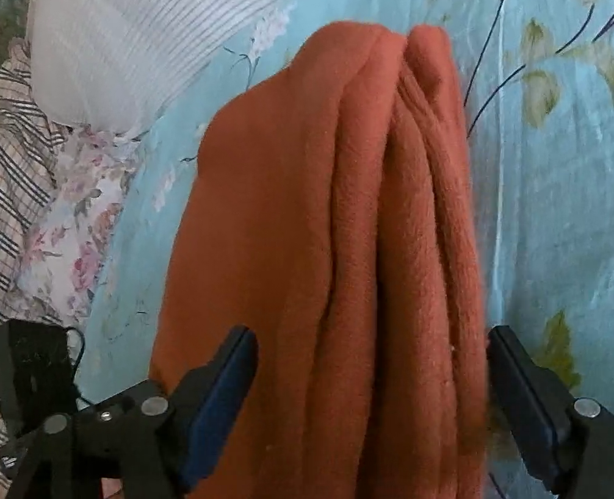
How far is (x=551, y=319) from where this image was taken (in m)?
0.091

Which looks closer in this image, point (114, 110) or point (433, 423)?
point (433, 423)

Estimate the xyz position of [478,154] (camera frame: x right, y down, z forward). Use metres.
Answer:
(0.064, -0.036, 0.128)

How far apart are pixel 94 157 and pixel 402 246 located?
2.659 ft

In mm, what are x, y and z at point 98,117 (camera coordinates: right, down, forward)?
(-431, -254, 642)

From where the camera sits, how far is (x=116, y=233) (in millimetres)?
636

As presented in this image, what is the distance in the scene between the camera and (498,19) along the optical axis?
0.418 ft

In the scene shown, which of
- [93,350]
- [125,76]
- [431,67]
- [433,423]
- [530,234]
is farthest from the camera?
[93,350]

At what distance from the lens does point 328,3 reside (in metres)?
0.273

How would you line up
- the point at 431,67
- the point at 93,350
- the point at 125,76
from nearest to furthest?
the point at 431,67 < the point at 125,76 < the point at 93,350

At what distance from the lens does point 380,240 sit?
0.107 metres

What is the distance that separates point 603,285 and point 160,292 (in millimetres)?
386

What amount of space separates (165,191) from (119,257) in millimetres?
202

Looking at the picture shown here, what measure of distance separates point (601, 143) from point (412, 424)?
0.330ft

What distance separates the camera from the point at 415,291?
96 mm

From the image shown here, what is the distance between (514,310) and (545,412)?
45 mm

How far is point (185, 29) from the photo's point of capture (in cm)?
39.7

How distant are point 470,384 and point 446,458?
21 millimetres

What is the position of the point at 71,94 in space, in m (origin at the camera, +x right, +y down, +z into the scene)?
(-0.469, -0.284, 0.580)

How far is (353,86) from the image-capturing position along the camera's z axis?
0.118 metres

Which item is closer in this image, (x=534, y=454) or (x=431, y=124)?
(x=534, y=454)

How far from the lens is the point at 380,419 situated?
0.305 feet

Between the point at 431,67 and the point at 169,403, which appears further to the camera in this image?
the point at 431,67
